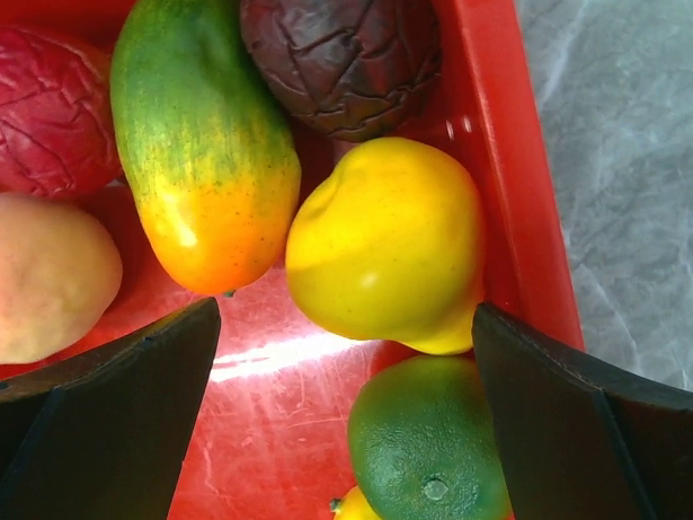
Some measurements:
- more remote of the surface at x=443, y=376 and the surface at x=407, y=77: surface at x=443, y=376
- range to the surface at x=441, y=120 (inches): 6.7
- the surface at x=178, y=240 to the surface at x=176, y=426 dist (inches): 2.4
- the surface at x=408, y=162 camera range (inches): 5.2
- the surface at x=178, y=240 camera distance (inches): 5.8
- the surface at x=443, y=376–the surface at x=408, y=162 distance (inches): 3.1
